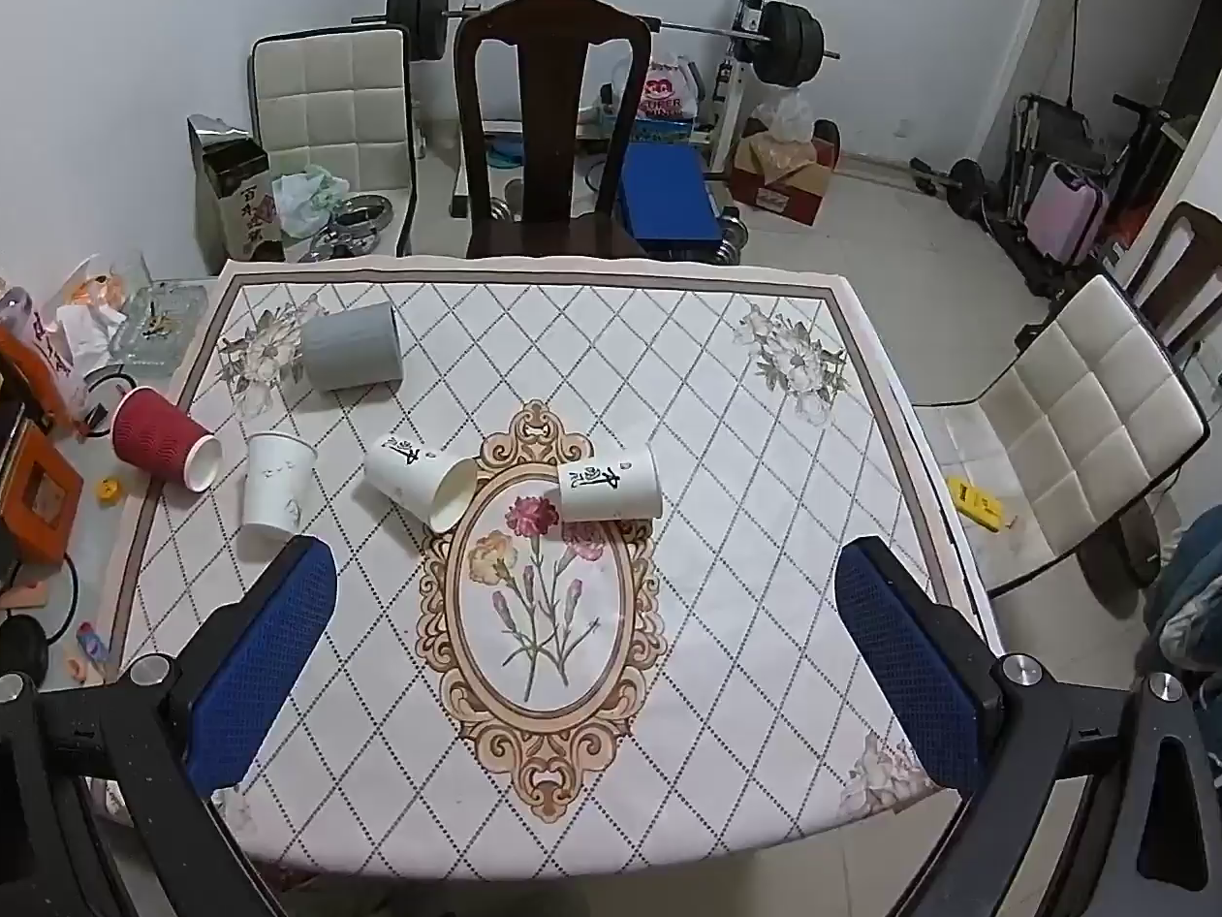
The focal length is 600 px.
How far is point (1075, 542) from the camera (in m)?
0.827
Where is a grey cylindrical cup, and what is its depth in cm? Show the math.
Location: (350, 347)
Edges: (344, 311), (357, 386)
Apparent size = sqrt((357 - 344)**2 + (386 - 311)**2) = 76 px
Real size ~ 8.0 cm
Distance from the camera = focal length * real size / apparent size = 600 * 8.0 / 76 = 63.2 cm
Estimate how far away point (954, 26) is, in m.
2.084
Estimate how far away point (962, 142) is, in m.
2.576
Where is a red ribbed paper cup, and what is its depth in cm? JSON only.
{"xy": [156, 435], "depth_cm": 48.7}
